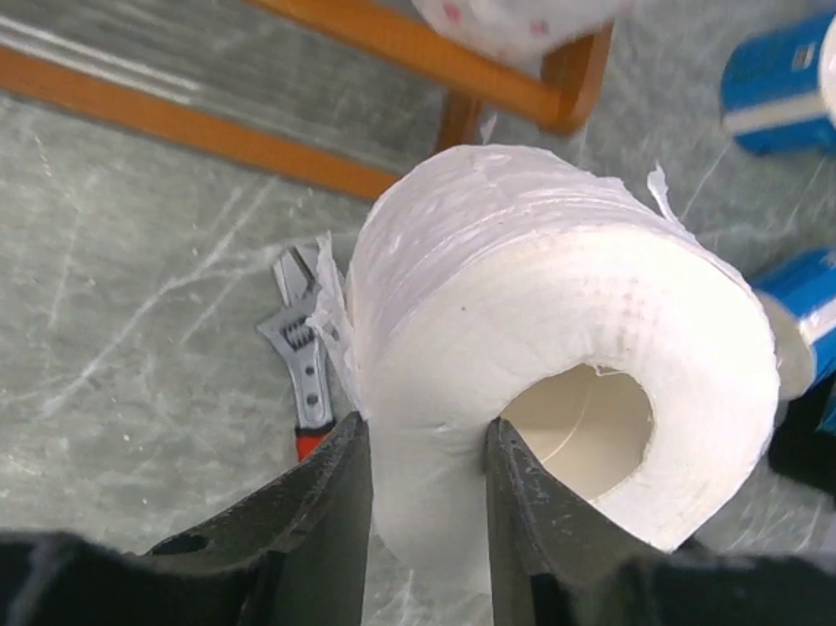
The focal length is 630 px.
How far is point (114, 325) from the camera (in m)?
0.389
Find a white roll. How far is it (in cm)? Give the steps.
Pixel: (551, 313)
Opposite edges: (363, 411), (750, 290)
Span in the image = sqrt((750 - 363)^2 + (411 - 290)^2) = 405 px
Physical span ≈ 8.9 cm
Depth = focal length * physical span / span in the image = 630 * 8.9 / 405 = 13.8 cm
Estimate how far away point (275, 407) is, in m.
0.440
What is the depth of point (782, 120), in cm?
53.7
